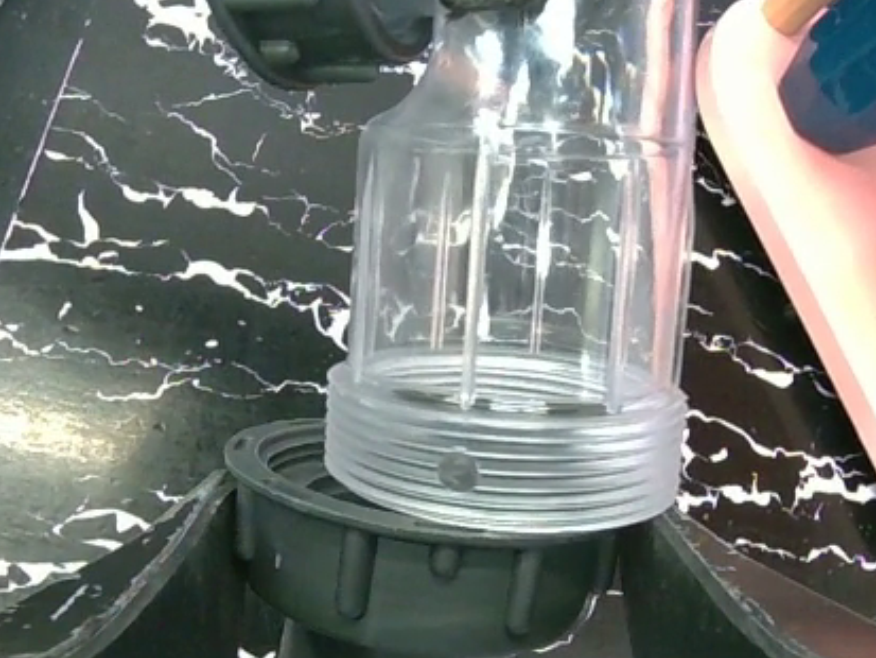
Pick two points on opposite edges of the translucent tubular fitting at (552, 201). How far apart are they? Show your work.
Physical size ≈ 4.7 cm
Opposite edges: (359, 194), (688, 207)
Size in the image = √((688 − 359)² + (207 − 194)²) = 329 px
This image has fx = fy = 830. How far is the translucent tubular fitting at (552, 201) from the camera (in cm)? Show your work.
Distance = focal length × physical size / size in the image = 830 × 4.7 / 329 = 11.9 cm
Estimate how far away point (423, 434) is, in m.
0.113
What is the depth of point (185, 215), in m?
0.338
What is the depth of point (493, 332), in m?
0.112
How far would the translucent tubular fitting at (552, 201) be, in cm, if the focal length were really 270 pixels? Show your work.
Distance = focal length × physical size / size in the image = 270 × 4.7 / 329 = 3.9 cm
